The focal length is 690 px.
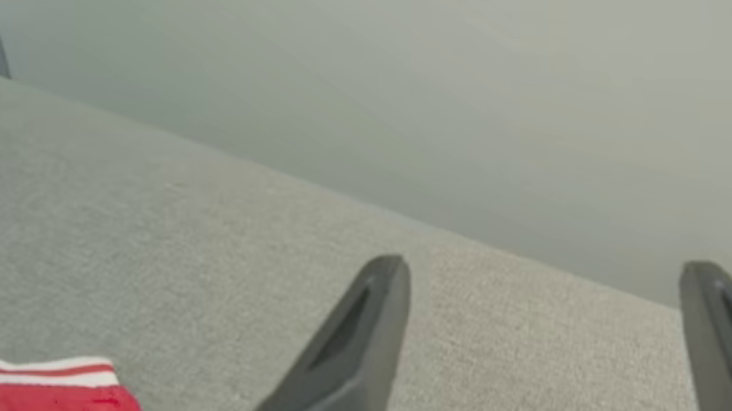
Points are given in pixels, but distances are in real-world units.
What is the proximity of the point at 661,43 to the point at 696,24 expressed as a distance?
0.094ft

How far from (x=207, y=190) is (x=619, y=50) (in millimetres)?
303

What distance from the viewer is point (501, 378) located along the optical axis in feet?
1.07

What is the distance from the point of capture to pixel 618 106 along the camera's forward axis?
509mm

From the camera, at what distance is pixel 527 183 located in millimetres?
592

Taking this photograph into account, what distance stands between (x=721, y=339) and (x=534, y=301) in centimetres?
30.9

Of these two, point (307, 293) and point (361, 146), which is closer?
point (307, 293)

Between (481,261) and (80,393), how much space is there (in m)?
0.22

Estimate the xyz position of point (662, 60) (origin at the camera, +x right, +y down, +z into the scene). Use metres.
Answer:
(0.217, -0.108, 0.474)

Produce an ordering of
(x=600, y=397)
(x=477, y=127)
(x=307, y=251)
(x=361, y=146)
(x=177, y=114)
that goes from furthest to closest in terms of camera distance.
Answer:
(x=177, y=114)
(x=361, y=146)
(x=477, y=127)
(x=307, y=251)
(x=600, y=397)

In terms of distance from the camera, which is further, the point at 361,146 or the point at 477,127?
the point at 361,146

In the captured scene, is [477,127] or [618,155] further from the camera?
[477,127]

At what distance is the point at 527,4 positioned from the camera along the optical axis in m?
0.51

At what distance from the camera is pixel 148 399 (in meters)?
0.31

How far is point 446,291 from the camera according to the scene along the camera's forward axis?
1.249 feet

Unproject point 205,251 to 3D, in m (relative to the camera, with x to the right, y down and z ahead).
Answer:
(-0.082, 0.024, 0.387)

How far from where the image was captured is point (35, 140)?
18.25 inches

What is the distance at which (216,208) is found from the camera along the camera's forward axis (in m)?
0.42

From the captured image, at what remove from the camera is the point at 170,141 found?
0.49 meters

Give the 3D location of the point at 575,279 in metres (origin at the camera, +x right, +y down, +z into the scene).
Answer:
(0.130, 0.047, 0.415)

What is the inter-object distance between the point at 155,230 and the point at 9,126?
5.71 inches

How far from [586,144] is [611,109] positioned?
0.129 ft

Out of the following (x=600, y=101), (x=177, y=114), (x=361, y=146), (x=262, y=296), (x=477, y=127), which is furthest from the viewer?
(x=177, y=114)
